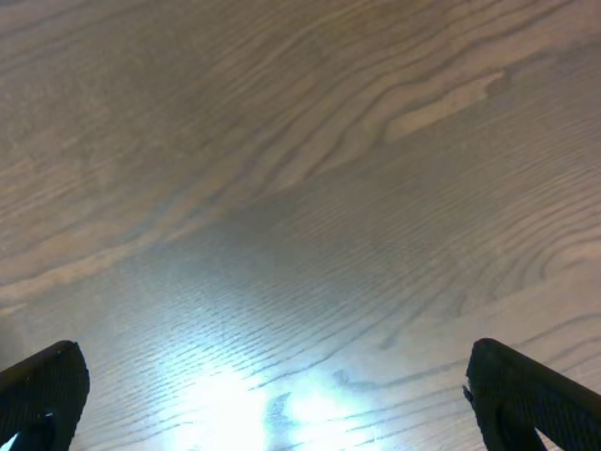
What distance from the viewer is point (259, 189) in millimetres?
369

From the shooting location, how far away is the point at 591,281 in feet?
1.339

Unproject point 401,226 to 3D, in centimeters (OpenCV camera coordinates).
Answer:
(9.2, 0.0, 38.5)

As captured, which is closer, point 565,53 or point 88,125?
point 88,125

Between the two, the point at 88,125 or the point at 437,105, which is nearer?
the point at 88,125

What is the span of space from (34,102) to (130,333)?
22.8 cm

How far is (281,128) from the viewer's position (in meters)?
0.364

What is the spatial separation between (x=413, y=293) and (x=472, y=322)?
2.56 inches

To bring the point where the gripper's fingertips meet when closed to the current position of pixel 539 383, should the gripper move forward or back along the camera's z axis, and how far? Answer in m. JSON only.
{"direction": "back", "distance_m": 0.020}

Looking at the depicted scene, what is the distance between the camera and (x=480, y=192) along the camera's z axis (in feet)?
1.272

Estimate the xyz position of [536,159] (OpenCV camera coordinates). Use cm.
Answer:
(21.6, -6.1, 38.9)

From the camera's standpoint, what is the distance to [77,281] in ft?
1.190

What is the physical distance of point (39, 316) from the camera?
363 mm

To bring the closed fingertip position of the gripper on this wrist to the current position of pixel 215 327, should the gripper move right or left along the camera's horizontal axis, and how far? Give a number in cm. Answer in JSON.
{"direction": "left", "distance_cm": 7.3}

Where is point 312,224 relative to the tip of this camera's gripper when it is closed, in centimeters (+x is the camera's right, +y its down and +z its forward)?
(1.8, -3.5, 28.2)

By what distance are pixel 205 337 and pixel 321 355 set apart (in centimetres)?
11.1

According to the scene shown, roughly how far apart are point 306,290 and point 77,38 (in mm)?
304

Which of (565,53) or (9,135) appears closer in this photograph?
(9,135)

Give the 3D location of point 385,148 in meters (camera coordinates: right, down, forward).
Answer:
(0.076, -0.070, 0.375)

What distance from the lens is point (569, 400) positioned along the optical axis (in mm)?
69

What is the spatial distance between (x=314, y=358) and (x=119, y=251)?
21.0cm

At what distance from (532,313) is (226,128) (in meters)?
0.340

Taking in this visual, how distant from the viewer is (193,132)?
0.357m

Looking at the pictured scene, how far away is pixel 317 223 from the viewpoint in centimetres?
37.7

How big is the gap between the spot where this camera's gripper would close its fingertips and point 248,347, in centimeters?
30.5
